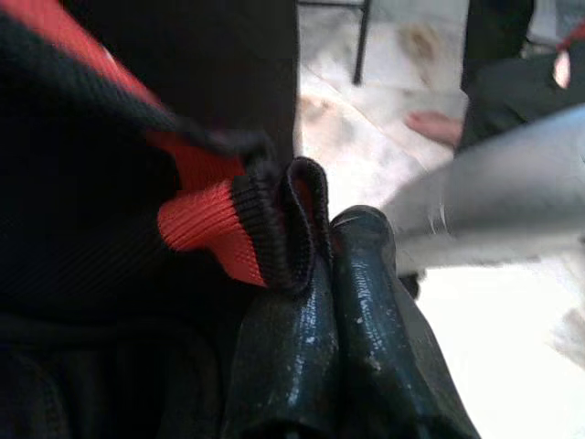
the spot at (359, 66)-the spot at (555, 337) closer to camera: The spot at (555, 337).
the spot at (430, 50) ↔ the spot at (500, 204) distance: 101 centimetres.
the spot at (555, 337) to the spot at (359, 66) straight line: 85 centimetres.
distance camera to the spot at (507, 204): 25 centimetres.
